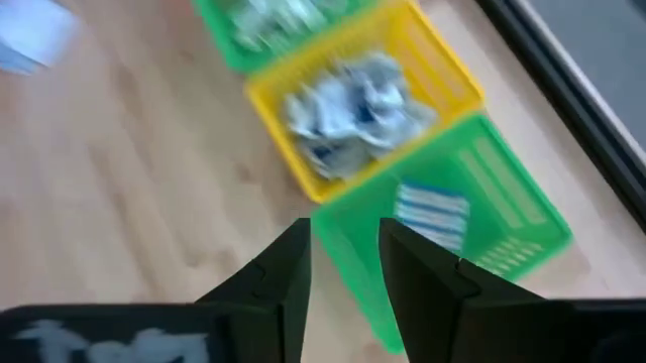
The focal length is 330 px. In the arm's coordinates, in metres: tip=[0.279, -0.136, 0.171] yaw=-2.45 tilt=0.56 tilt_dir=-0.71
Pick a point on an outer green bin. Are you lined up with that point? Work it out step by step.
Outer green bin: at (485, 192)
Where the gripper would land: (354, 239)
Gap right in the image ~ 0.112 m
Gap up in the image ~ 0.040 m
Image right, in the arm's axes = (cos(yaw), sin(yaw)) = (cos(-2.45), sin(-2.45)) = (-0.770, -0.638)
Image up, in the arm's axes = (-sin(yaw), cos(yaw)) = (0.638, -0.770)
Move = gap right * image right + gap up * image up = 0.112 * (-0.770, -0.638) + 0.040 * (0.638, -0.770) = (-0.061, -0.102) m
New position = tip + move = (0.279, -0.136) + (-0.061, -0.102) = (0.218, -0.238) m
Length of the move = sqrt((-0.061)**2 + (-0.102)**2) = 0.119 m
Lined up (within 0.02 m)? 0.119 >= 0.02, so no
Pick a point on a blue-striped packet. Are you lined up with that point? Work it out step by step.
Blue-striped packet: at (432, 216)
Where the gripper would land: (354, 239)
Gap right in the image ~ 0.068 m
Gap up in the image ~ 0.020 m
Image right, in the arm's axes = (cos(yaw), sin(yaw)) = (cos(-2.45), sin(-2.45)) = (-0.770, -0.638)
Image up, in the arm's axes = (-sin(yaw), cos(yaw)) = (0.638, -0.770)
Move = gap right * image right + gap up * image up = 0.068 * (-0.770, -0.638) + 0.020 * (0.638, -0.770) = (-0.040, -0.059) m
New position = tip + move = (0.279, -0.136) + (-0.040, -0.059) = (0.239, -0.195) m
Length of the move = sqrt((-0.040)**2 + (-0.059)**2) = 0.071 m
Lined up (within 0.02 m)? 0.071 >= 0.02, so no
